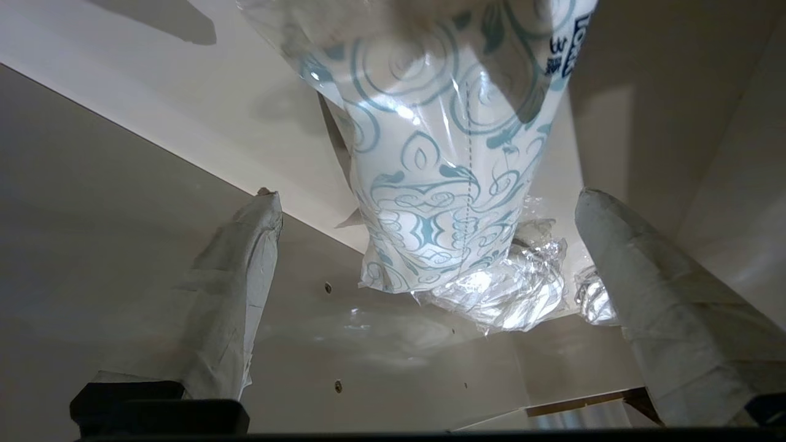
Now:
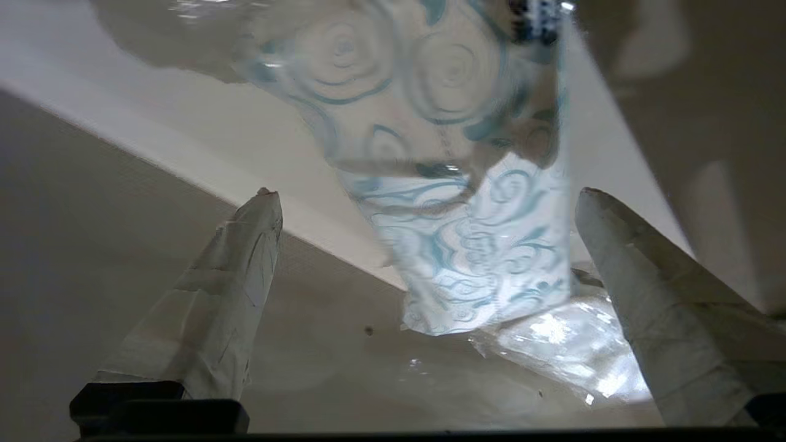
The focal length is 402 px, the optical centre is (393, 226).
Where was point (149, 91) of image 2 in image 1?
[115, 42]
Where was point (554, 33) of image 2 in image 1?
[571, 68]
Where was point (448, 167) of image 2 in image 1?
[466, 168]
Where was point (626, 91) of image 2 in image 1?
[574, 89]
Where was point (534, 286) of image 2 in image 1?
[490, 254]
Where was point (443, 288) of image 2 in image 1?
[422, 259]
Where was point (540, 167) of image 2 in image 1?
[528, 167]
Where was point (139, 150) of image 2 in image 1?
[91, 105]
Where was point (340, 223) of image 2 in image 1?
[305, 187]
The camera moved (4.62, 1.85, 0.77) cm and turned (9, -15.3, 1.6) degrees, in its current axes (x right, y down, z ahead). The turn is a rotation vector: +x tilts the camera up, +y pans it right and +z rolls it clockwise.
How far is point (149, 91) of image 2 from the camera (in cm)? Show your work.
Match in image 1: (115, 42)
Lens distortion: small
With the camera's turn undone = (115, 42) rotated by (-9, 15.3, -1.6) degrees = (258, 137)
Shift in x = 258 - 149 = 109 px
Pixels from centre = 258 - 393 = -135 px
Depth = (focal length * move right - pixels from centre * move ahead) / shift = (402 * 4.62 - (-135) * 0.77) / 109 = (1857.24 - (-103.95)) / 109 = 1961.19 / 109 = 18.0 cm
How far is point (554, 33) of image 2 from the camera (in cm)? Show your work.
Match in image 1: (571, 68)
Lens distortion: small
With the camera's turn undone = (571, 68) rotated by (-9, 15.3, -1.6) degrees = (701, 110)
Shift in x = 701 - 554 = 147 px
Pixels from centre = 701 - 393 = 308 px
Depth = (focal length * move right - pixels from centre * move ahead) / shift = (402 * 4.62 - 308 * 0.77) / 147 = (1857.24 - 237.16) / 147 = 1620.08 / 147 = 11.0 cm
